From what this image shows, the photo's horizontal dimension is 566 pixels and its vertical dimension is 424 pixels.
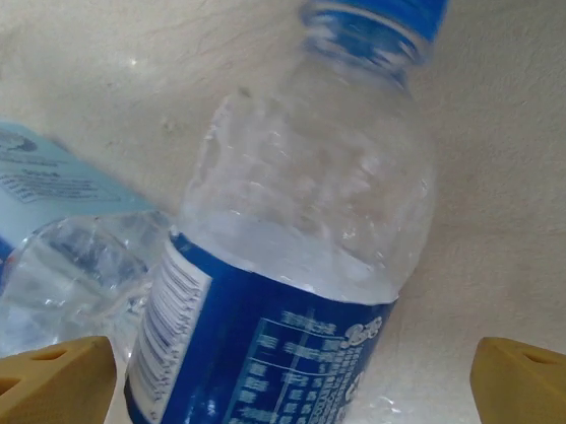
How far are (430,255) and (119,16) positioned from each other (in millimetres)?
143

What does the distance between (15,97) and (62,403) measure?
150 millimetres

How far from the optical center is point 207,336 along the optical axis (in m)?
0.073

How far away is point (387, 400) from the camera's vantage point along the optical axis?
11.9 cm

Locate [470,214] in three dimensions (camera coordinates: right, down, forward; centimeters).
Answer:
(5.3, 0.1, 11.1)

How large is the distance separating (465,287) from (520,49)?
0.220 ft

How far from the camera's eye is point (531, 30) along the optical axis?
105 millimetres

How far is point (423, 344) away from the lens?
0.380ft

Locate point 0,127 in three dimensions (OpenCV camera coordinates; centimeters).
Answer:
(-9.9, -3.0, 14.1)

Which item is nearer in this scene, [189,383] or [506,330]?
[189,383]

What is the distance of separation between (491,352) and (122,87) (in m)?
0.149

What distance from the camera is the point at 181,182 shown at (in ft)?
0.474

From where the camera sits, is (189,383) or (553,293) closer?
(189,383)

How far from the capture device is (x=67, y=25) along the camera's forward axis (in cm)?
16.3

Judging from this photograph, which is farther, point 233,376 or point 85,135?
point 85,135

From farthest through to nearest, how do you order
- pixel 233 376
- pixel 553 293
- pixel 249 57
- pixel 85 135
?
pixel 85 135 → pixel 249 57 → pixel 553 293 → pixel 233 376

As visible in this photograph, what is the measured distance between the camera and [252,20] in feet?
0.440

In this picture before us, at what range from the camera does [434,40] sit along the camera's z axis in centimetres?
11.1

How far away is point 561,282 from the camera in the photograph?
0.103 m

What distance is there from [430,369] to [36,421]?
0.098 m

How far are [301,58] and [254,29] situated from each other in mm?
20

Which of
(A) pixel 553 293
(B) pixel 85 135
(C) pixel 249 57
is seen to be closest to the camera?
(A) pixel 553 293

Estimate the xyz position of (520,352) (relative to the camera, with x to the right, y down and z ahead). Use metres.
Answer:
(0.049, 0.029, 0.081)
